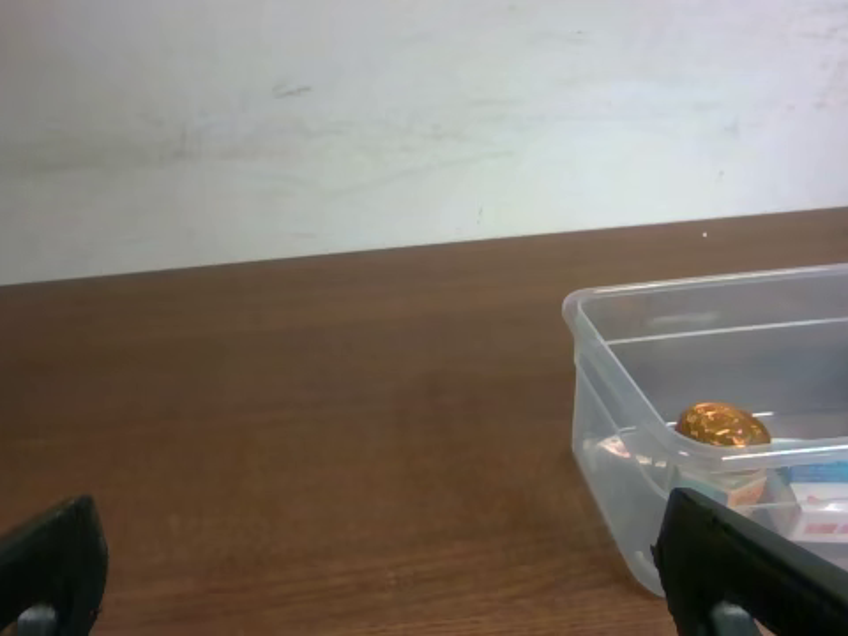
Q1. how far forward along the gripper's axis is the container seen at (x=811, y=345) relative to the finger tips
A1. 221 mm

Q2. Quick one: lateral offset from the jaws to the container seen at (x=811, y=345)?
A2. 248 mm to the right

